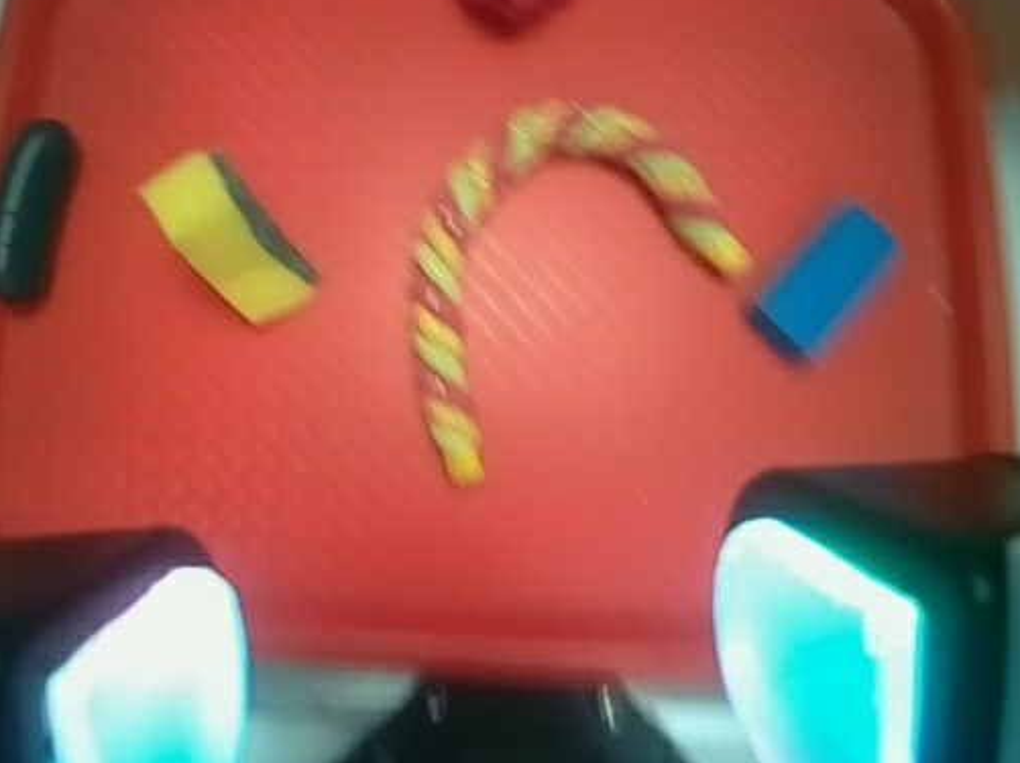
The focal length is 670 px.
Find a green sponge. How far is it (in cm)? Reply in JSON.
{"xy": [233, 237], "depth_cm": 21.4}
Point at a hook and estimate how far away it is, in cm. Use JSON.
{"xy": [440, 265], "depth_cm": 25.1}
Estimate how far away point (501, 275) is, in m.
0.257
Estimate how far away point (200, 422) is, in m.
0.249
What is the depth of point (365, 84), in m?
0.269
